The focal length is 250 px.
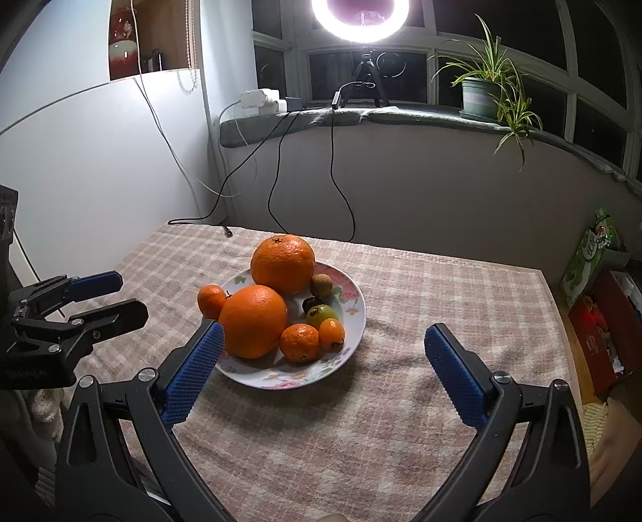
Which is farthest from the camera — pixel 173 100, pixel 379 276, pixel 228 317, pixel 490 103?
pixel 173 100

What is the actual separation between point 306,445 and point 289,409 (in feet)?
0.127

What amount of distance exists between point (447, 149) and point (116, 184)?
2.500 feet

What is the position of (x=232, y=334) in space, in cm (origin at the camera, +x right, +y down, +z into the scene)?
(-8.1, 7.3, 20.6)

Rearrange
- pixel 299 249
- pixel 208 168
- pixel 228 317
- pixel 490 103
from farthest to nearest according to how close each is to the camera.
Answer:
pixel 208 168
pixel 490 103
pixel 299 249
pixel 228 317

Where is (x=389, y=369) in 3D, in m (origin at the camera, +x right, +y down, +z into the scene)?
(0.066, 0.114, 0.219)

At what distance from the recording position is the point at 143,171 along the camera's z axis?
0.461m

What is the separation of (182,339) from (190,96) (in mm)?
652

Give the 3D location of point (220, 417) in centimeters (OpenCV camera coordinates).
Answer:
(-9.6, 15.4, 18.1)

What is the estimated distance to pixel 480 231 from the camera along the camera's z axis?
1.869ft

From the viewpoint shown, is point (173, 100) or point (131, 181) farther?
point (173, 100)

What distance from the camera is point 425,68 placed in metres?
0.920

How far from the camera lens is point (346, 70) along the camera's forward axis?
3.520 ft

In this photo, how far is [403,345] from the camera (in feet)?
0.787

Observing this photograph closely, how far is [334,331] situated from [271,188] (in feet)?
1.850

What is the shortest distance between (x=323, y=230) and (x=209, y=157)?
1.404 ft

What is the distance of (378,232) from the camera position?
26.61 inches

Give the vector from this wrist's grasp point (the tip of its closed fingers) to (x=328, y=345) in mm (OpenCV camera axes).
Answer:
(5, 47, 87)

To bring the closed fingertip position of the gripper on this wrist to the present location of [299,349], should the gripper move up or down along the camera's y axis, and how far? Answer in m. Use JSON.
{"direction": "down", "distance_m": 0.050}

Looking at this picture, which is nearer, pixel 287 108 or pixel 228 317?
pixel 228 317

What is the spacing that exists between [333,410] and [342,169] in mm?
544

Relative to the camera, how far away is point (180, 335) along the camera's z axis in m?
0.263

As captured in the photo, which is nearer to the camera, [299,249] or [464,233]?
[299,249]

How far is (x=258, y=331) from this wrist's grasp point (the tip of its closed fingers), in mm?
104

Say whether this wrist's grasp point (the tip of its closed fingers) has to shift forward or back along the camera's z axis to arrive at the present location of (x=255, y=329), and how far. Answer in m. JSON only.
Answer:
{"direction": "forward", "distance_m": 0.079}

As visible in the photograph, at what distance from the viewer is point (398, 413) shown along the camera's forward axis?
0.178 meters

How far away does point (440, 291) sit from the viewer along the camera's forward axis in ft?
0.982
